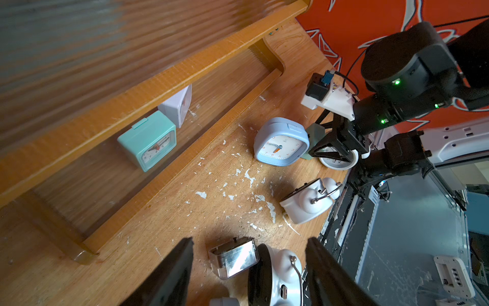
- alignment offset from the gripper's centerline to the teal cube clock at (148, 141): left 118 millimeters; up 2 millimeters
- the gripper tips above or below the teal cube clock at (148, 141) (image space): below
